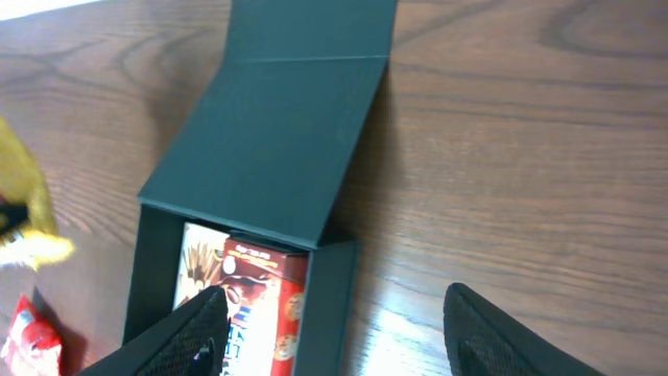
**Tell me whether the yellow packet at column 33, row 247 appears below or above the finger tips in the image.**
In the image, the yellow packet at column 33, row 247 is above the finger tips.

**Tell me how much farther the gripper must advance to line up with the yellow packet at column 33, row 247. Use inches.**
I'd say 6.9 in.

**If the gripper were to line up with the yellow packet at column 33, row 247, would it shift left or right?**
Going by the photo, left.

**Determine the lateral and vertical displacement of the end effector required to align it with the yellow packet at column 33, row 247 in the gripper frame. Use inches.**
Shift 10.4 in to the left and 4.0 in down.

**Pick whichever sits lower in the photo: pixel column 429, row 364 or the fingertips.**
In the photo, pixel column 429, row 364 appears lower than the fingertips.

